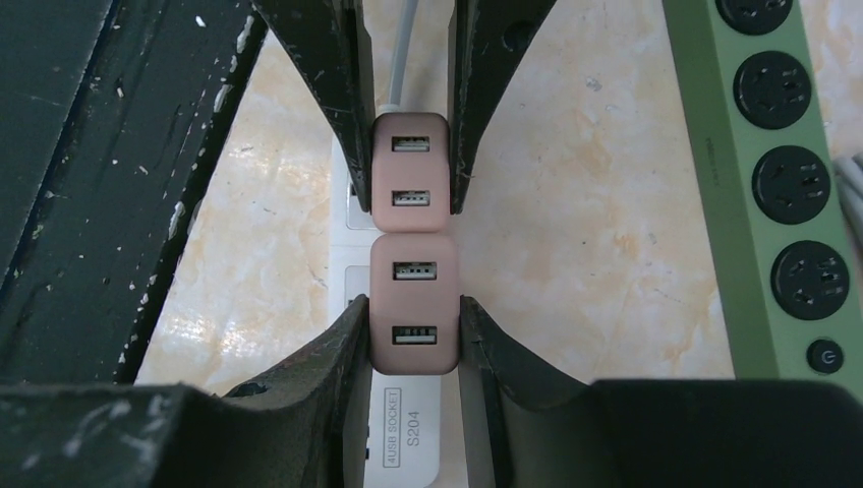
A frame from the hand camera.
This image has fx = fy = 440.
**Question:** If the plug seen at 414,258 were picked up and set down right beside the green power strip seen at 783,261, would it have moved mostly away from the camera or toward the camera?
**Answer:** Away from the camera.

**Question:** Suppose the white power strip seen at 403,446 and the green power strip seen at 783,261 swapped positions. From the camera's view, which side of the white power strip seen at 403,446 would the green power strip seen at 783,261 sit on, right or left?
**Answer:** Left.

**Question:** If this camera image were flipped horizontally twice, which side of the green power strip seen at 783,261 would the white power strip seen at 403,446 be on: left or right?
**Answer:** Left.

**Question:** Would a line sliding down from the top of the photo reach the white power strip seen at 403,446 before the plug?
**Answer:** No.

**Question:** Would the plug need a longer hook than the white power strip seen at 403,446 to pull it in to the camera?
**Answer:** No.

